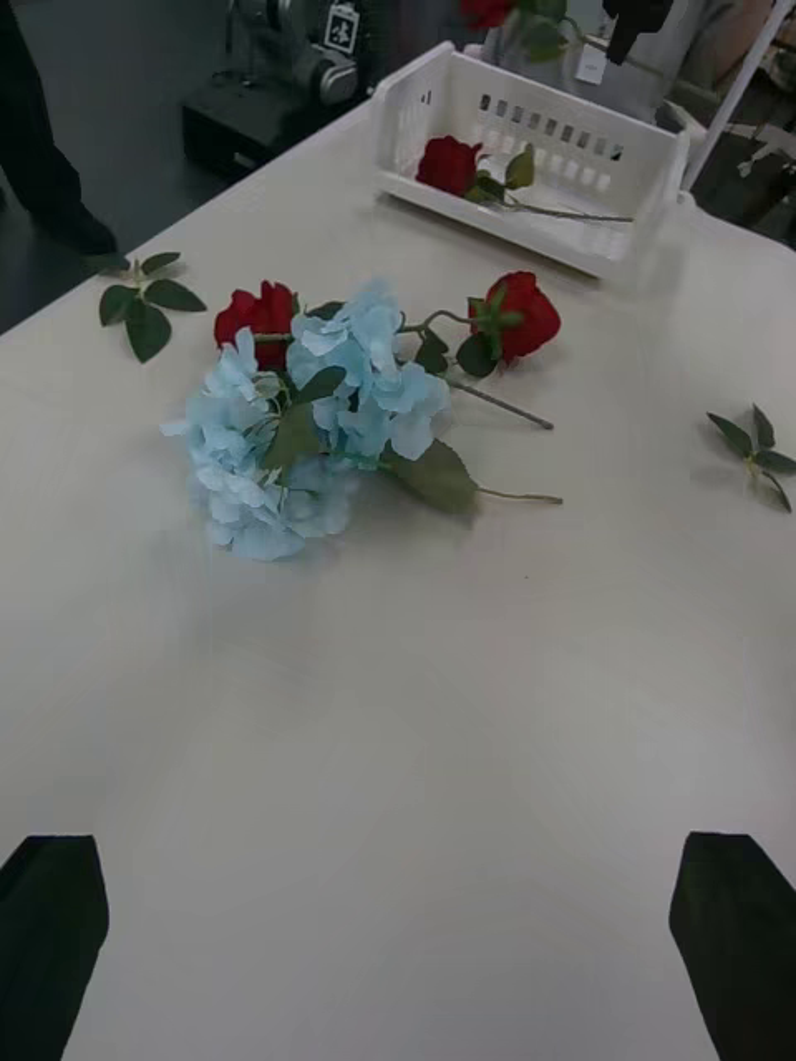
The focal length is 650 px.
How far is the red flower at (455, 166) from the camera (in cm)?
80.9
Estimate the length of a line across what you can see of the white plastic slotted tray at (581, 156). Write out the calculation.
Actual size ≈ 36.3 cm
Edge pixels: (376, 102), (664, 215)
Apparent size = sqrt((664 - 376)^2 + (215 - 102)^2) = 309 px
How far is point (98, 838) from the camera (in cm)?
33.9
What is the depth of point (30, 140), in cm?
155.6
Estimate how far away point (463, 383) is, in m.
0.631
